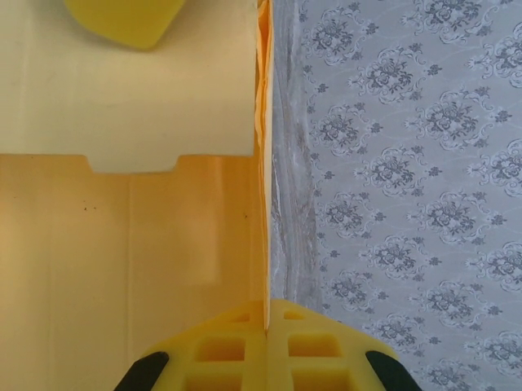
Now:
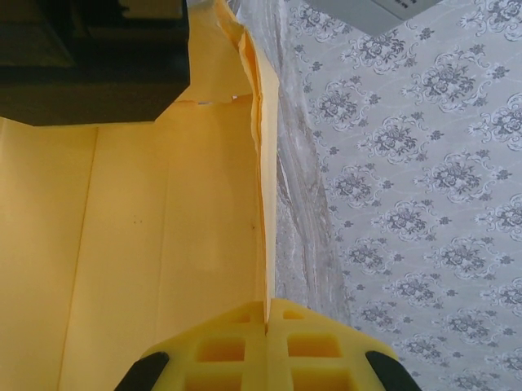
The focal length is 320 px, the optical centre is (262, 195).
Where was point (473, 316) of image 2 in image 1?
[454, 369]
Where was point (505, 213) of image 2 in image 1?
[497, 260]
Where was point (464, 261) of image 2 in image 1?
[451, 306]
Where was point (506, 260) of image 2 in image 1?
[494, 310]
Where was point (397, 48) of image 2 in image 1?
[404, 80]
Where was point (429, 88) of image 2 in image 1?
[432, 123]
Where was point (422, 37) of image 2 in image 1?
[429, 73]
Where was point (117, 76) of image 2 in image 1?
moved
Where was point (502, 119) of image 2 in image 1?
[501, 163]
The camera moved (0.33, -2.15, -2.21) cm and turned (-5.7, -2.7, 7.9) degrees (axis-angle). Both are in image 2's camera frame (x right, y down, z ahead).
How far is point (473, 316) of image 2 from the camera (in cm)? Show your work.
Match in image 1: (454, 369)
Lens distortion: small
Corrected for the turn = (454, 369) rotated by (5.7, 2.7, -7.9) degrees = (486, 306)
Shift in x = 486 − 473 = 13 px
Pixels from centre = 486 − 262 = 224 px
Depth = (focal length × move right − pixels from centre × move ahead) / shift = (320 × 0.33 − 224 × (-2.21)) / 13 = (105.6 − (-495.04)) / 13 = 600.64 / 13 = 46.2 cm
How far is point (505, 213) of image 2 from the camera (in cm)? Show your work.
Match in image 1: (497, 260)
Lens distortion: small
Corrected for the turn = (497, 260) rotated by (5.7, 2.7, -7.9) degrees = (523, 195)
Shift in x = 523 − 505 = 18 px
Pixels from centre = 523 − 262 = 261 px
Depth = (focal length × move right − pixels from centre × move ahead) / shift = (320 × 0.33 − 261 × (-2.21)) / 18 = (105.6 − (-576.81)) / 18 = 682.41 / 18 = 37.9 cm
